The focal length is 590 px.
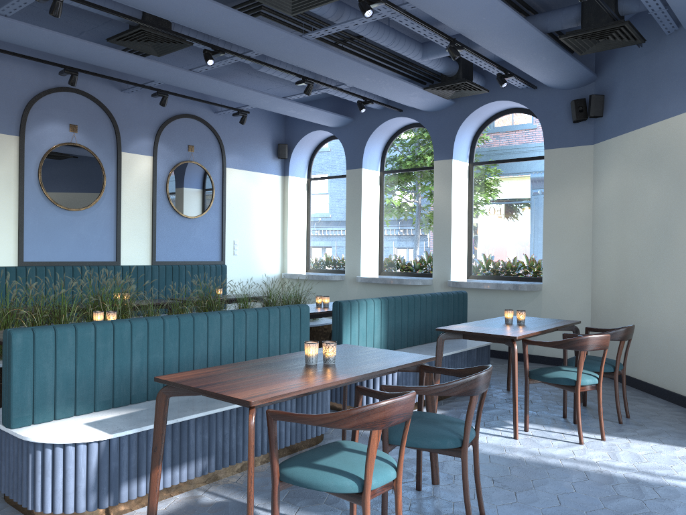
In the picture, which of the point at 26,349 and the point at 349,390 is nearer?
the point at 26,349

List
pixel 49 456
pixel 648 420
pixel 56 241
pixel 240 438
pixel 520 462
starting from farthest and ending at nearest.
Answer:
pixel 56 241 > pixel 648 420 > pixel 520 462 > pixel 240 438 > pixel 49 456

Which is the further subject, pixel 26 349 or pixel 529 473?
pixel 529 473

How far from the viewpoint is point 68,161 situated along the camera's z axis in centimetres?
745

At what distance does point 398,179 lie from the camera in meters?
9.44

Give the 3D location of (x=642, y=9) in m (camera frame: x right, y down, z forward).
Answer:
(2.70, -2.23, 5.34)

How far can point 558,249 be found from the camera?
732 centimetres

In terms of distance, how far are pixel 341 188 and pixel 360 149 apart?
1.06 metres

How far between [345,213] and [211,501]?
7.25m

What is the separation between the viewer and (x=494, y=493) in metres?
3.39

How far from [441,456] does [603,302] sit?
373 cm

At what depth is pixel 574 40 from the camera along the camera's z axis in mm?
5610

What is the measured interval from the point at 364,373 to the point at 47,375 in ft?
5.45

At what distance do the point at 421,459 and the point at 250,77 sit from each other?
6.73m

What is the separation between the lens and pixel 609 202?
6.70 metres

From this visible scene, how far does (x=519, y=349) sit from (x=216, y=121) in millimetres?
5594

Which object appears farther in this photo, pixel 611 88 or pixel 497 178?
pixel 497 178

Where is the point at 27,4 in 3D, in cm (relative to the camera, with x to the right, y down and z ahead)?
(-275, -220, 517)

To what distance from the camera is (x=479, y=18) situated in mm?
5104

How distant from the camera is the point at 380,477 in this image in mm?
2415

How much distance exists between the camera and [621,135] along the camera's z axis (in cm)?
647

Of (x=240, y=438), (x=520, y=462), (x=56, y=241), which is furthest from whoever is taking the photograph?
(x=56, y=241)

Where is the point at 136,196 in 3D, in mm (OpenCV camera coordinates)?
(-2849, -836, 8189)
